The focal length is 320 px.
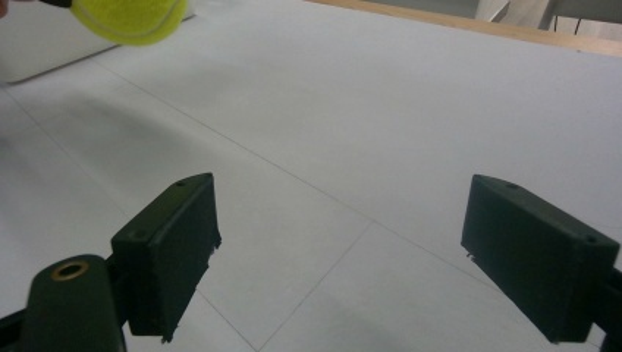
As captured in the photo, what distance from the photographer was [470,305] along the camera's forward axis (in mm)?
149

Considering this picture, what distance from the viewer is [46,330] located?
4.9 cm

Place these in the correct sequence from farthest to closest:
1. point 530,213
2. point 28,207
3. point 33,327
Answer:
point 28,207
point 530,213
point 33,327

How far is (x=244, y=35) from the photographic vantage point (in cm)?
41.2

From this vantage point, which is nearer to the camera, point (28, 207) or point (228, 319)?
point (228, 319)

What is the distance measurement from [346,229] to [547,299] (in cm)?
12.3

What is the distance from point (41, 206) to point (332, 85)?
24.9 cm

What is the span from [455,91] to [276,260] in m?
0.218

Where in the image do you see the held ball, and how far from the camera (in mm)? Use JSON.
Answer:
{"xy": [128, 18], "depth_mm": 176}

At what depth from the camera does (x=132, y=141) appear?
266 mm

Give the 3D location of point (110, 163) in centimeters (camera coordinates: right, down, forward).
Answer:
(-15.6, -0.9, 24.7)

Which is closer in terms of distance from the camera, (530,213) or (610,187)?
(530,213)

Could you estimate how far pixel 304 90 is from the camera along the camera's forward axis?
0.995 ft

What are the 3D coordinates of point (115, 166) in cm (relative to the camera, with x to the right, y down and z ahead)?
(-15.1, -0.7, 24.5)

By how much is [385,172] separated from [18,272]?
0.229m

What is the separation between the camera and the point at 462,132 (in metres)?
0.241

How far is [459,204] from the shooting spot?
192mm

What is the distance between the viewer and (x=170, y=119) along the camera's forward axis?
28.5 centimetres
